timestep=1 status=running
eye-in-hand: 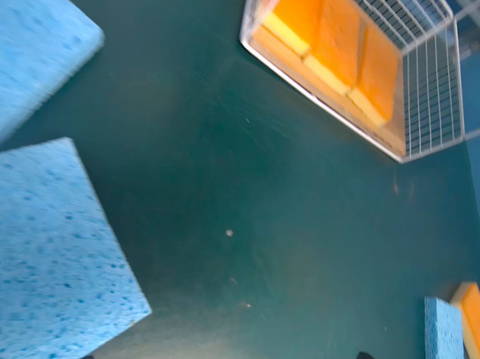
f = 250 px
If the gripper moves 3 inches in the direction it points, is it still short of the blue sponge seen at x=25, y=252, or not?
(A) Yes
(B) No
(B) No
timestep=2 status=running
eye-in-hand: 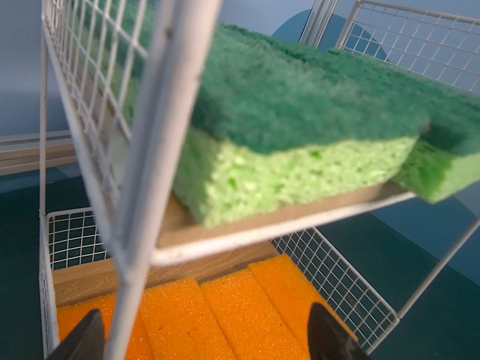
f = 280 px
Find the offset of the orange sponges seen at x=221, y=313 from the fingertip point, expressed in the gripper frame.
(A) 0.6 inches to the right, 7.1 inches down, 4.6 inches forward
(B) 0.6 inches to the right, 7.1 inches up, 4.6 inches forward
(A) 0.6 inches to the right, 7.1 inches down, 4.6 inches forward
